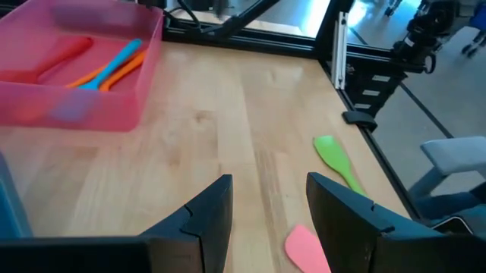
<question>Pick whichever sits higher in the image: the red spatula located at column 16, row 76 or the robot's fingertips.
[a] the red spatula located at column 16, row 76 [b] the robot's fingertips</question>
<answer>[a]</answer>
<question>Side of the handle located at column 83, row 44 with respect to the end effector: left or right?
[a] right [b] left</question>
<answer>[b]</answer>
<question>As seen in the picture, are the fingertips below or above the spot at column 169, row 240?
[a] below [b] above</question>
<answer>[b]</answer>
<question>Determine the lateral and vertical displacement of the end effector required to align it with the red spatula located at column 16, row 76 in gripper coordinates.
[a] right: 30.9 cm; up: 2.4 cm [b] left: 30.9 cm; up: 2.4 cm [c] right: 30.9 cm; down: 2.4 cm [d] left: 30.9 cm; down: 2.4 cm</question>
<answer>[b]</answer>
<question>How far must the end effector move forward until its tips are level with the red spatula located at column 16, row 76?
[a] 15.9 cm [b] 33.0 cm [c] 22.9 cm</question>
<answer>[c]</answer>
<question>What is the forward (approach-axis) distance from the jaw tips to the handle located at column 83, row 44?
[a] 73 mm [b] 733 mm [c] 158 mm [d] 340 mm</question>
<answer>[d]</answer>
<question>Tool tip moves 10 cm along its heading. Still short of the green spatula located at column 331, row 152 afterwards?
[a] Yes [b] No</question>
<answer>[a]</answer>
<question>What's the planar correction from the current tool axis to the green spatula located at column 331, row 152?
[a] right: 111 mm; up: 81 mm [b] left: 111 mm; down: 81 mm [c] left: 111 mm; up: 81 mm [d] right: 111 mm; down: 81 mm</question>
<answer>[d]</answer>
